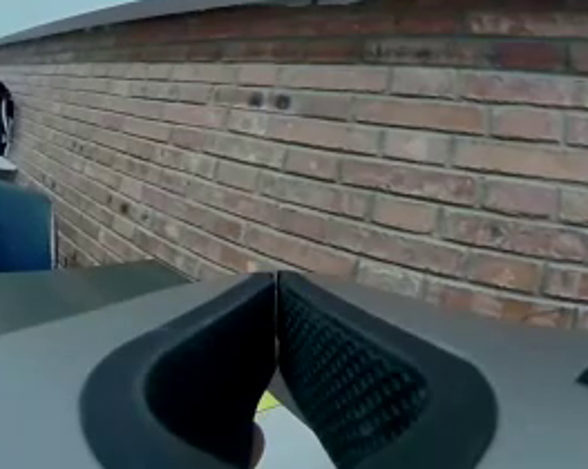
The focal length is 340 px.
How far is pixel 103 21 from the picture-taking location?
90.7 centimetres

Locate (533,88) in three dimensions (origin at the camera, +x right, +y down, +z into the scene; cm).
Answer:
(40.3, -21.0, 46.3)

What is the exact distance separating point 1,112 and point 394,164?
6.477 feet

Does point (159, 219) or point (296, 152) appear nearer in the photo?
point (296, 152)

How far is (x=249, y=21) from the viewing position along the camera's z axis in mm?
697

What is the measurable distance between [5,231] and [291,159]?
90.4 cm

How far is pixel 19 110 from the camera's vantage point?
1439 millimetres

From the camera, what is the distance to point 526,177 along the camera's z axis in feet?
1.609

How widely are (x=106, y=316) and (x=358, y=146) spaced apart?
0.577 meters

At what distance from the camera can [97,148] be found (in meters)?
1.016

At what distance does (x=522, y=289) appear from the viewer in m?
0.512

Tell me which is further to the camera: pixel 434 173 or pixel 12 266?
pixel 12 266

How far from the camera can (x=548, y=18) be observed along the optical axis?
42.5cm

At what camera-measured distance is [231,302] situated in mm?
103

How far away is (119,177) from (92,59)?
21.63 inches

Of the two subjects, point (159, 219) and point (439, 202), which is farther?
point (159, 219)

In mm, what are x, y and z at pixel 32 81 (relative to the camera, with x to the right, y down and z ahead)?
(-1393, -701, 1365)

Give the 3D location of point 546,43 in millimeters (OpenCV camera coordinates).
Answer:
(440, -283, 437)

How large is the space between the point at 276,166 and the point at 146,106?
495mm

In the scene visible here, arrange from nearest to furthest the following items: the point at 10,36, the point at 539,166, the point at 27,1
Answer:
the point at 539,166, the point at 27,1, the point at 10,36

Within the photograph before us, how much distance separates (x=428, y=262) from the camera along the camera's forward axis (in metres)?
0.574

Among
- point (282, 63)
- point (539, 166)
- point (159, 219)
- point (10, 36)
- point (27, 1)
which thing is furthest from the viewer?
point (10, 36)

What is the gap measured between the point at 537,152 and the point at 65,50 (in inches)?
67.77
